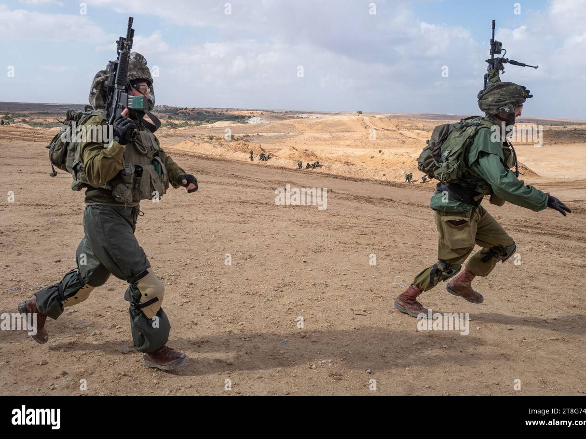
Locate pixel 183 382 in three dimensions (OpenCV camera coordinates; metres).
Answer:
(-0.77, 1.16, 3.47)

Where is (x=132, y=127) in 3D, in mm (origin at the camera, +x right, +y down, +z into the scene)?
(-1024, -587, 3127)

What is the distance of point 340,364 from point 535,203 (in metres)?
1.96

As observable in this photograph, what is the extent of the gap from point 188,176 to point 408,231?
5.43 m

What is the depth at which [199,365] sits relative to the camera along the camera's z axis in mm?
3707

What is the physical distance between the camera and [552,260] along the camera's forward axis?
6936 mm

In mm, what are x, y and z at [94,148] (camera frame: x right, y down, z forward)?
(-1273, -454, 3146)

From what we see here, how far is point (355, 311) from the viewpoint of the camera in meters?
4.92

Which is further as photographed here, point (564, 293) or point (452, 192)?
point (564, 293)

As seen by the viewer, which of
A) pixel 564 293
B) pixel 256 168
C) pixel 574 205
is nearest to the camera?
pixel 564 293

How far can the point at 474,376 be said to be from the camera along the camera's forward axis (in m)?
3.69

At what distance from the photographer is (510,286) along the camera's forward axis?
18.9 ft

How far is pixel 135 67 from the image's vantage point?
3.54m

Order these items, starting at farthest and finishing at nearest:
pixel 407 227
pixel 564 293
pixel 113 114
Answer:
1. pixel 407 227
2. pixel 564 293
3. pixel 113 114

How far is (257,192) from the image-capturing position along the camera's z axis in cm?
1123

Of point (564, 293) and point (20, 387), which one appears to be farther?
point (564, 293)

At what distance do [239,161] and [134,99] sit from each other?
14964 millimetres

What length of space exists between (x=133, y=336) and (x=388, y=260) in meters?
3.95

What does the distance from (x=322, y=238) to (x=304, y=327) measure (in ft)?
10.1

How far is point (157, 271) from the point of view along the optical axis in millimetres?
5769

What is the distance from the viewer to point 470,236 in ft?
14.0

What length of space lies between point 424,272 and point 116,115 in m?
3.01

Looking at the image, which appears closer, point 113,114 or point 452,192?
point 113,114
